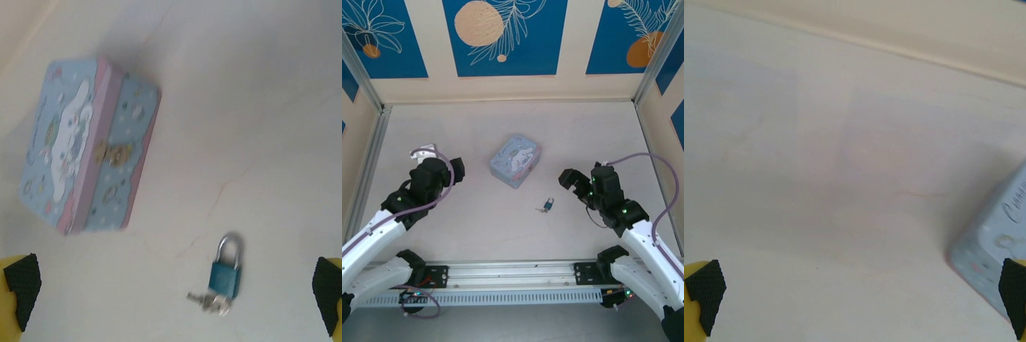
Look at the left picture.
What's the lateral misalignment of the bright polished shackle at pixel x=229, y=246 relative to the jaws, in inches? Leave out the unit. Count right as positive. +2
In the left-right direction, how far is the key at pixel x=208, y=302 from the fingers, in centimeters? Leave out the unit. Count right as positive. +3
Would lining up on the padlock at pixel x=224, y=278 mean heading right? Yes.
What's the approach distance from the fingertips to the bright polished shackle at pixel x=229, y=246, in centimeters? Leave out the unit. 12
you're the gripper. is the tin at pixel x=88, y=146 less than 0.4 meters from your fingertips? Yes.
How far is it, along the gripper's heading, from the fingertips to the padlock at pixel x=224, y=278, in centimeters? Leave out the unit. 10
